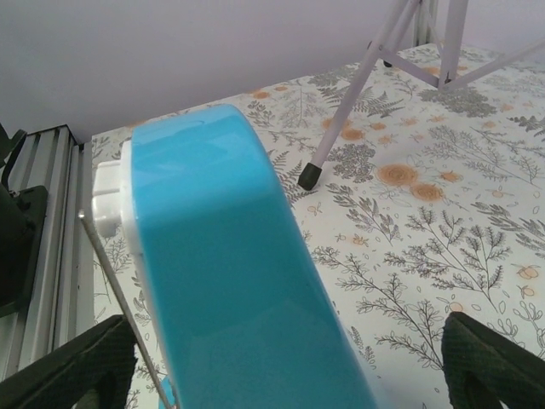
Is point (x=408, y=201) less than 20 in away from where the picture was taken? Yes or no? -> Yes.
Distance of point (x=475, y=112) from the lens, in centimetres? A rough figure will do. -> 48 cm or so.
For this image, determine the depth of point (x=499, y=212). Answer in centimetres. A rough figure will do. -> Close to 32 cm.
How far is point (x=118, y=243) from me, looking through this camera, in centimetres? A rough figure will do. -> It's 36 cm away.
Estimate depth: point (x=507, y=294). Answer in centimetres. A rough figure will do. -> The depth is 26 cm.
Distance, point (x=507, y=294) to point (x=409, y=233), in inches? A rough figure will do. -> Somewhere around 4 in.
